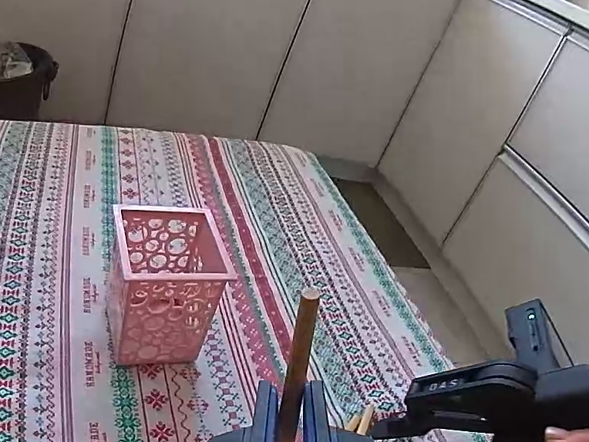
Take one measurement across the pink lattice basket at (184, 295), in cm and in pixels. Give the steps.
Actual size ≈ 12.2 cm
Edges: (168, 362), (174, 208)
Size in pixels = sqrt((174 - 168)^2 + (362 - 208)^2) = 154 px
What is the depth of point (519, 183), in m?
0.961
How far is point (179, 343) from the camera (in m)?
0.362
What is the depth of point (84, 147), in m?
0.540
